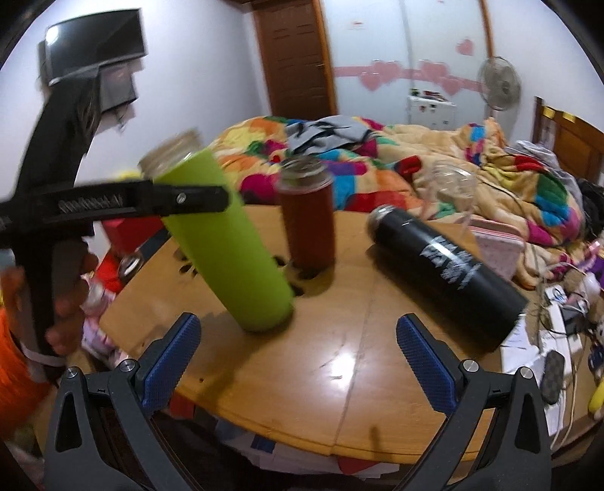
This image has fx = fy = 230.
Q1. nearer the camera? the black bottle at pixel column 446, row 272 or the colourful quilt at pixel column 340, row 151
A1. the black bottle

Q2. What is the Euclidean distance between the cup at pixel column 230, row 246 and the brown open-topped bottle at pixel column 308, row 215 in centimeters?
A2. approximately 9.2 centimetres

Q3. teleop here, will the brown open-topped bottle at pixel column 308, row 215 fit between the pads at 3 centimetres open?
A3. no

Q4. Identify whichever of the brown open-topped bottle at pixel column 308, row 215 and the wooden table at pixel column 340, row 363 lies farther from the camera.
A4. the brown open-topped bottle

